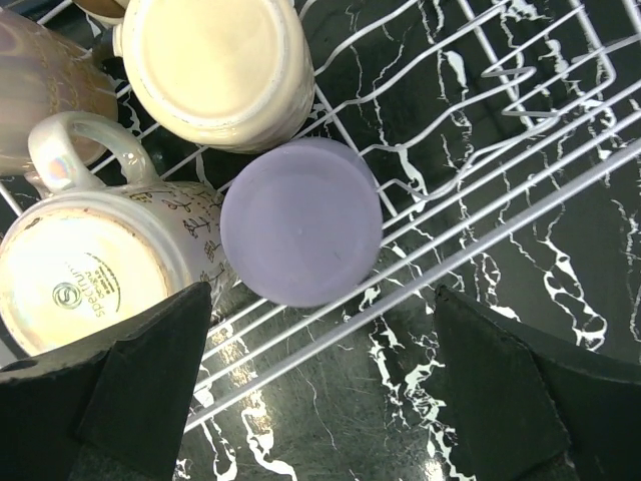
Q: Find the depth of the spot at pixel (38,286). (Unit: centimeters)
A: 16.0 cm.
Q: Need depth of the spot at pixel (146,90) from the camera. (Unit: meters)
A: 0.175 m.
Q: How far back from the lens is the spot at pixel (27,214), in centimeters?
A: 15.8 cm.
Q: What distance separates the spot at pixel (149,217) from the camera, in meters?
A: 0.160 m.
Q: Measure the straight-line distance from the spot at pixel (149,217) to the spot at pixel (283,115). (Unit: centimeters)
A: 7.7 cm.
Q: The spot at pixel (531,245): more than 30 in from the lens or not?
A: No.
